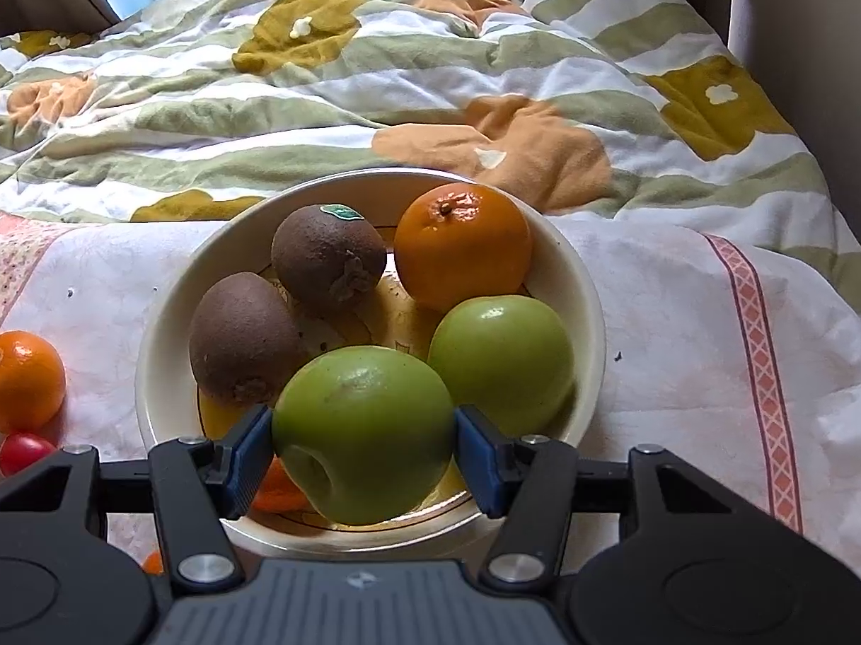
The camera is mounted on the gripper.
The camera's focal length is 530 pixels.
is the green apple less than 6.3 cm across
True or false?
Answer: true
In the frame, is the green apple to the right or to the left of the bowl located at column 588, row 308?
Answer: left
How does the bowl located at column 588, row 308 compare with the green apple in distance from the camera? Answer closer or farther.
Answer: farther
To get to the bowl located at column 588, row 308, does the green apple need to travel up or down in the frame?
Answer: up
